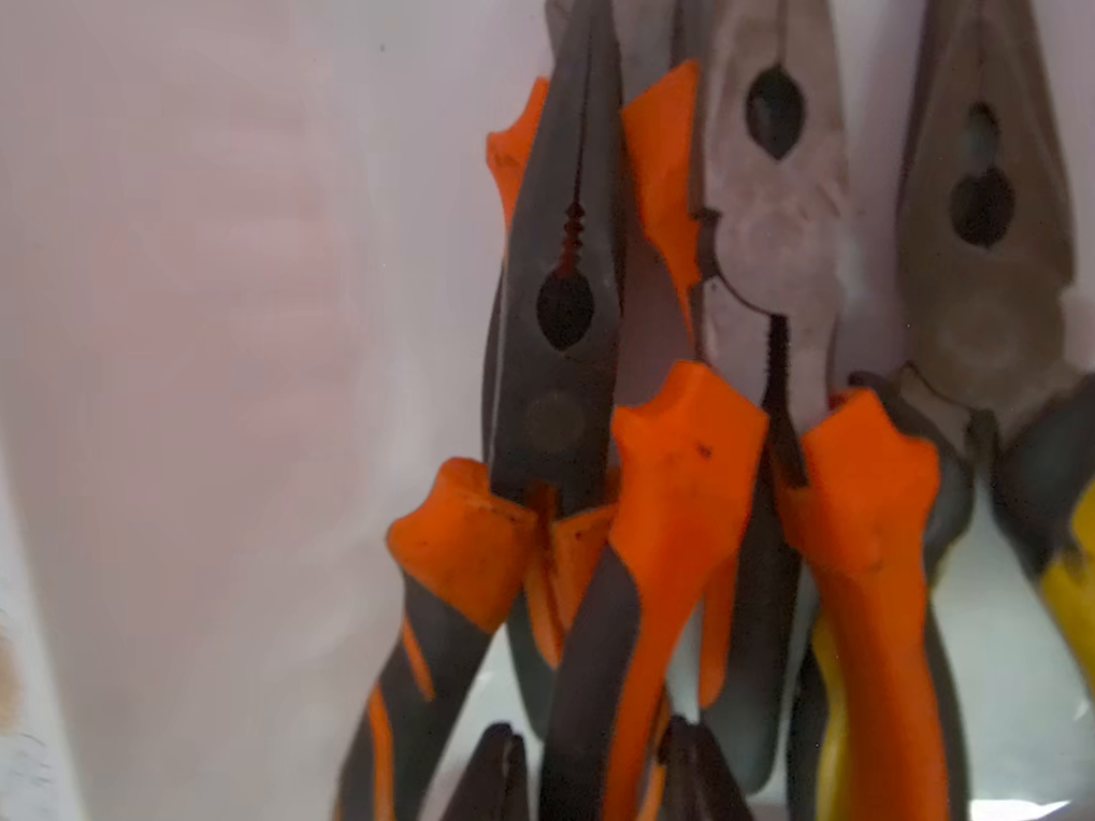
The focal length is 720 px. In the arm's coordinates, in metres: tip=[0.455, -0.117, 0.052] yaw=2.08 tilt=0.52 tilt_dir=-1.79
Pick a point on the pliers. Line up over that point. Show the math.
Pliers: pixel (990, 385)
Spot straight below the gripper: (618, 749)
Offset right in the image ≈ 0.042 m
Offset up in the image ≈ 0.045 m
Image right, in the arm's axes = (cos(yaw), sin(yaw)) = (cos(2.08), sin(2.08)) = (-0.487, 0.873)
Image up, in the arm's axes = (-sin(yaw), cos(yaw)) = (-0.873, -0.487)
Move = offset right × image right + offset up × image up = 0.042 × (-0.487, 0.873) + 0.045 × (-0.873, -0.487) = (-0.060, 0.015) m
New position = tip + move = (0.455, -0.117) + (-0.060, 0.015) = (0.395, -0.102) m
Length of the move = √((-0.060)² + 0.015²) = 0.062 m
Lined up before moving (within 0.02 m)? 0.062 ≥ 0.02, so no
